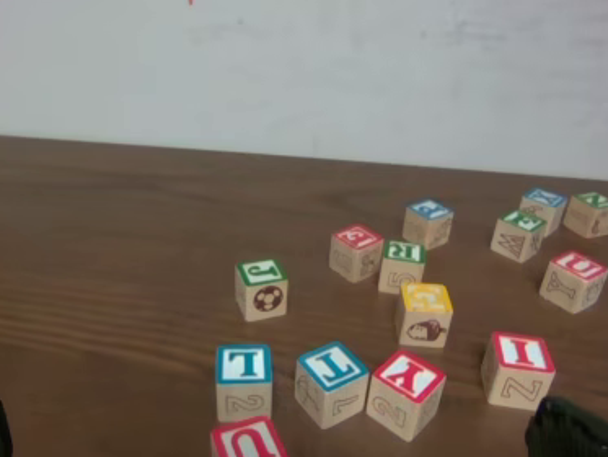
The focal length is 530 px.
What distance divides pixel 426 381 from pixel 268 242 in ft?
0.685

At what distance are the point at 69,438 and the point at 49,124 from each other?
0.477m

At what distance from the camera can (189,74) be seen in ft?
1.944

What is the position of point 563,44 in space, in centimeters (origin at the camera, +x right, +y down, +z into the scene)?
(25.5, -18.2, 54.7)

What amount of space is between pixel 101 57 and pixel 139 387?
1.401 feet

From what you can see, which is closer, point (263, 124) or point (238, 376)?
point (238, 376)

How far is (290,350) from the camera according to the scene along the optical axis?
1.132ft

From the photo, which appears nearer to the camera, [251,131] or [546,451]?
[546,451]

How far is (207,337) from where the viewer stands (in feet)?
1.150

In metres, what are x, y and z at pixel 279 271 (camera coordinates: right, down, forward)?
(-0.018, 0.030, 0.367)

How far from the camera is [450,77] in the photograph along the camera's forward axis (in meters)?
0.571

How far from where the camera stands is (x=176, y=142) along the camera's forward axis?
63.5 centimetres

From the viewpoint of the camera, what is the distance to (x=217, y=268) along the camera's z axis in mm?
420

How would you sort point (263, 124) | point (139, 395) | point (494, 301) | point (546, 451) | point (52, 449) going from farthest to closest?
point (263, 124) > point (494, 301) > point (139, 395) > point (52, 449) > point (546, 451)

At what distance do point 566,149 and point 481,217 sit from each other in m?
0.160

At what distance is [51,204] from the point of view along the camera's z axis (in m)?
0.498

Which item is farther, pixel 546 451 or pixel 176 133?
pixel 176 133

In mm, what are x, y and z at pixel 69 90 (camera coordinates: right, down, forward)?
(-281, -165, 615)

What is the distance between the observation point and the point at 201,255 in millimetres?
435

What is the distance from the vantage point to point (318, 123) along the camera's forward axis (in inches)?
23.91

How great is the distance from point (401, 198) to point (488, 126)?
138mm

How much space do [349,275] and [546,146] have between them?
32.0 cm

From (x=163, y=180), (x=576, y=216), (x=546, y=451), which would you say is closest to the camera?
(x=546, y=451)
